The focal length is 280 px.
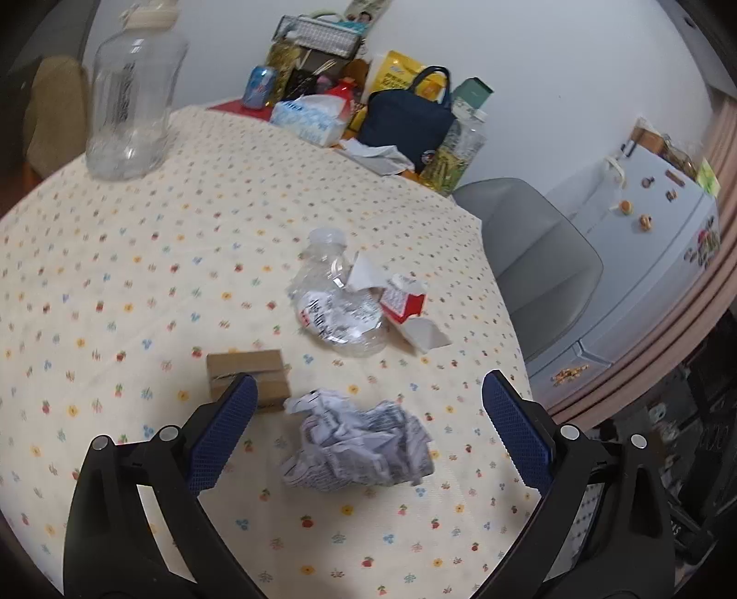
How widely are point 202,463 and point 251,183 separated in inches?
13.03

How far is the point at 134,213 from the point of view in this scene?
199 mm

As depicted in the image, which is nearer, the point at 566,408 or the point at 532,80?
the point at 532,80

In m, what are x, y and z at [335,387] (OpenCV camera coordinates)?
(-0.023, 0.065, 0.192)

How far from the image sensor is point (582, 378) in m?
1.029

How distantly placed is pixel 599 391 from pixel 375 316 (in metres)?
1.498

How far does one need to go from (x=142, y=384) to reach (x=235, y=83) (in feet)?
3.522

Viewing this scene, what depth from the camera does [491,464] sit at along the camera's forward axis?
197mm

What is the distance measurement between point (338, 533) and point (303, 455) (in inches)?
2.35

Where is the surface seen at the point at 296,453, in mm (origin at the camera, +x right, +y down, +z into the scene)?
(-42, 92, 143)

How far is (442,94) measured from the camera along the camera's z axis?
619 millimetres

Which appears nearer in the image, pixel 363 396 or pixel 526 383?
pixel 363 396

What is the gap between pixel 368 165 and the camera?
522 millimetres

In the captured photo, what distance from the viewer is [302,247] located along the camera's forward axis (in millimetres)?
276

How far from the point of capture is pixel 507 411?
84mm

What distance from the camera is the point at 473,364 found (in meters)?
0.275

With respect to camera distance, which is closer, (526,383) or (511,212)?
(526,383)
